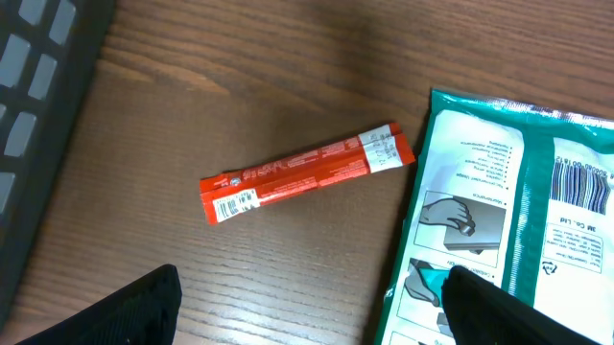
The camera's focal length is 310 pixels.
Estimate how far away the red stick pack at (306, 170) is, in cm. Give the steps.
True size ~ 15.8 cm
Edges: (202, 203), (406, 140)
Size in pixels = sqrt((406 - 202)**2 + (203 - 140)**2) = 214 px
Distance from the camera = focal length * true size / size in pixels = 310 * 15.8 / 214 = 22.9 cm
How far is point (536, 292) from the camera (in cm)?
18.6
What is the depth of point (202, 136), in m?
0.238
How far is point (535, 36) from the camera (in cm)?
25.2
